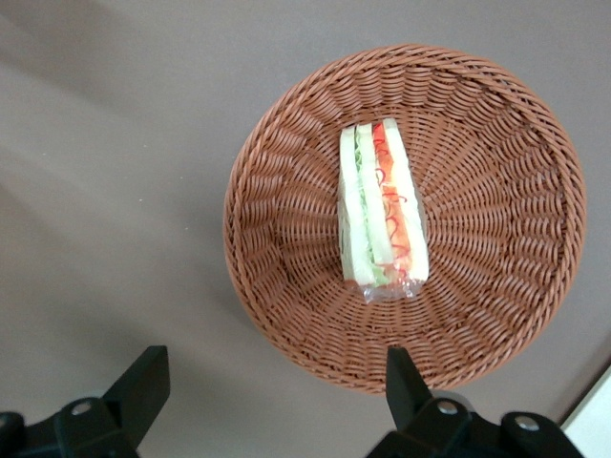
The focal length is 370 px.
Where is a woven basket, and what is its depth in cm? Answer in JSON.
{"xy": [497, 172], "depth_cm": 33.2}
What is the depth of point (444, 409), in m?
0.102
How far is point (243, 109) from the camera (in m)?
0.346
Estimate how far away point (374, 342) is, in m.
0.362
